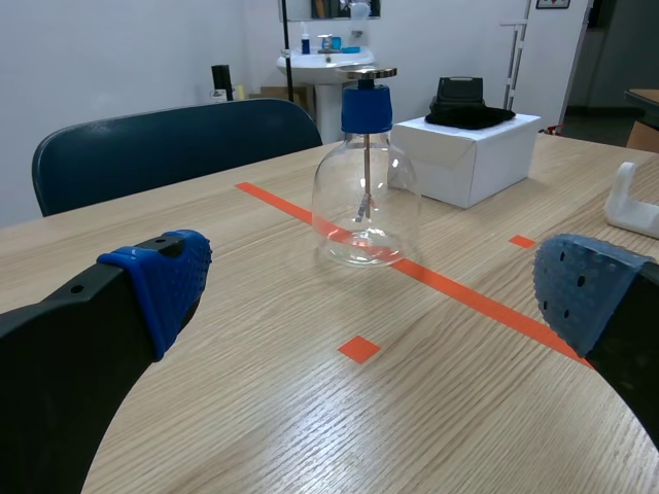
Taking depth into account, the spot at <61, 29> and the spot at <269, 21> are 1.42 meters apart.
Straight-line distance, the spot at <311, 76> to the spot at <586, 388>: 2.30 meters.
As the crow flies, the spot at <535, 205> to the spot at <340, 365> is 0.33 meters.
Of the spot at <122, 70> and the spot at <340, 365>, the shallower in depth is the spot at <340, 365>.
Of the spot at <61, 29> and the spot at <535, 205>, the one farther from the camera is the spot at <61, 29>.
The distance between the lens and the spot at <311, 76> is 2.25 meters.
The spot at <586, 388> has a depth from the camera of 0.23 meters.
